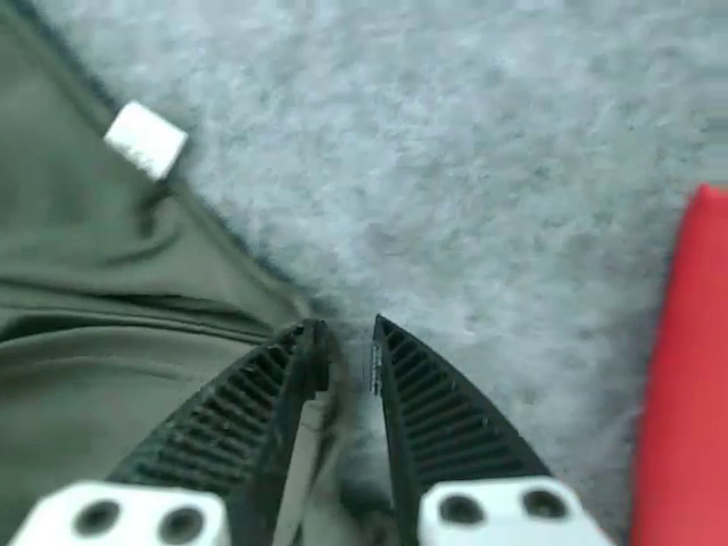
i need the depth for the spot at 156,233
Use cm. 13.4 centimeters
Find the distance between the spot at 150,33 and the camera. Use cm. 12.5 centimeters
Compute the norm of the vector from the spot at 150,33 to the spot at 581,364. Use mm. 143 millimeters
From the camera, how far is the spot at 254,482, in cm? 8.4 centimeters
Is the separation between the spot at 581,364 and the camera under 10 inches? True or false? True
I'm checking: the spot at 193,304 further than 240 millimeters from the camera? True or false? False
